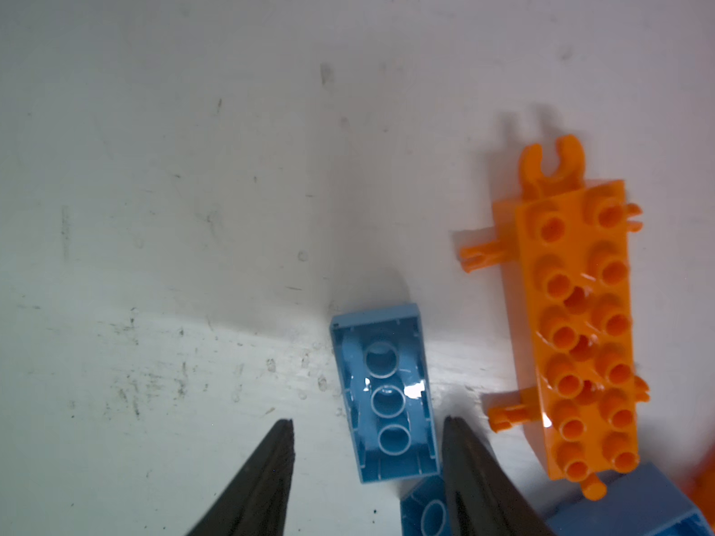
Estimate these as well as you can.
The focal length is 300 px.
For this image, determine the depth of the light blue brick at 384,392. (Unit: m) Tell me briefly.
Measured from the camera, the light blue brick at 384,392 is 0.116 meters away.

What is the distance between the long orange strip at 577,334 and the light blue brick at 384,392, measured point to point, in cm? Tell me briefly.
Straight-line distance, the long orange strip at 577,334 to the light blue brick at 384,392: 6.8 centimeters.

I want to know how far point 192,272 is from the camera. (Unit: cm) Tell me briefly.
Point 192,272 sits 11.8 centimeters from the camera.

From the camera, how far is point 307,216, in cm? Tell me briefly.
The camera sees point 307,216 at a depth of 11.0 centimeters.

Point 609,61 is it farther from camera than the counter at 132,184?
No

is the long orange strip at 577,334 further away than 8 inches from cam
No

